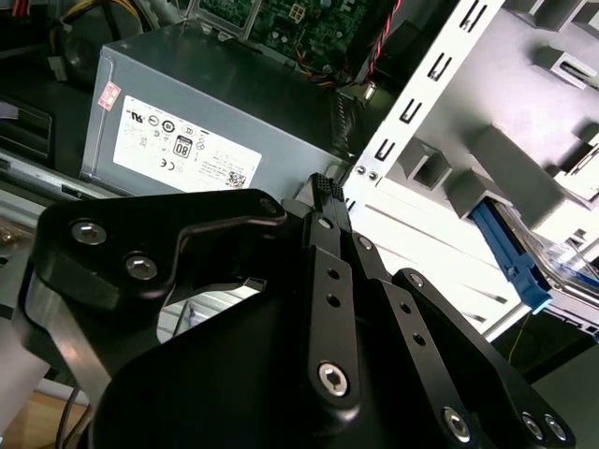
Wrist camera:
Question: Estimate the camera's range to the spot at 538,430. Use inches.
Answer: 3

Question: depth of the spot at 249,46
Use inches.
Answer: 12

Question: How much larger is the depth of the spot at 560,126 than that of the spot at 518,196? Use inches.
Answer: 3

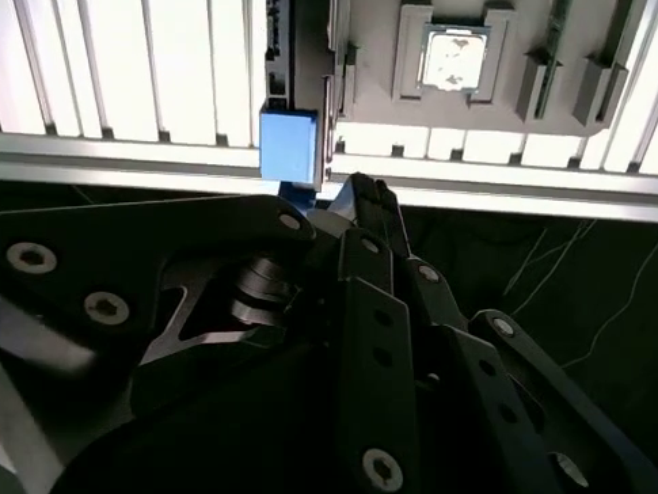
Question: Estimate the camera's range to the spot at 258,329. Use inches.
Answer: 4

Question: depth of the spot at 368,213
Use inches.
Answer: 6

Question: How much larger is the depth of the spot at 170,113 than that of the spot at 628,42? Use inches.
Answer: 2

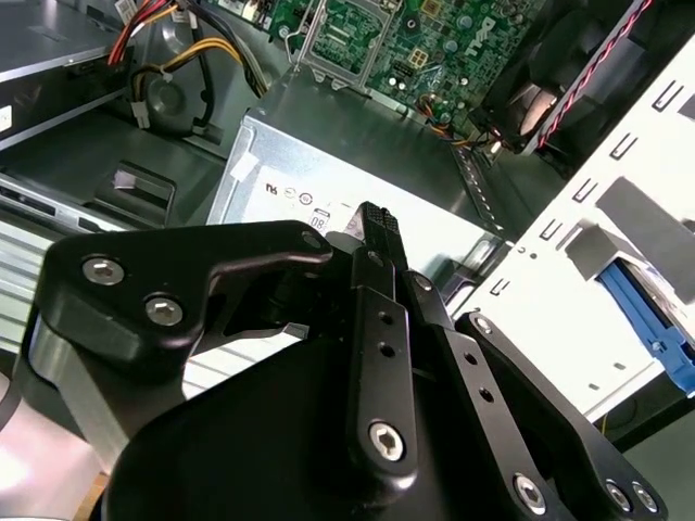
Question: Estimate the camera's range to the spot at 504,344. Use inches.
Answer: 4

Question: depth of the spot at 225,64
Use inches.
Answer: 13

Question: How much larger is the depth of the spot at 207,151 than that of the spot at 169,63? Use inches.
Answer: 4

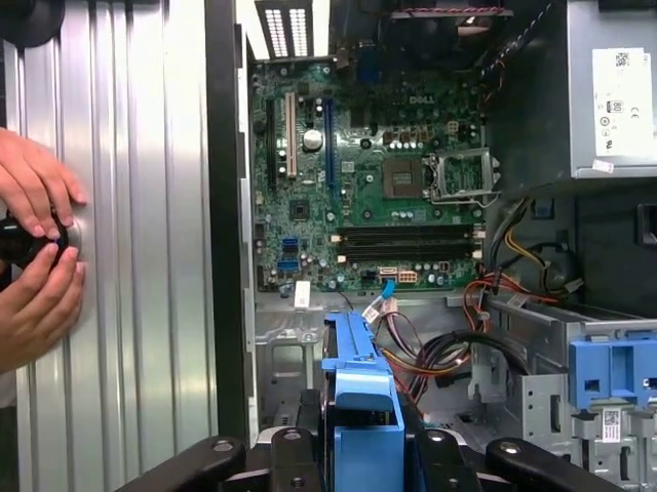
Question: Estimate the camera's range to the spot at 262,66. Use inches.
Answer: 17

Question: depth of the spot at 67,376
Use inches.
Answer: 18

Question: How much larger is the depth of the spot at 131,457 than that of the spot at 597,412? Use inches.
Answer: 6

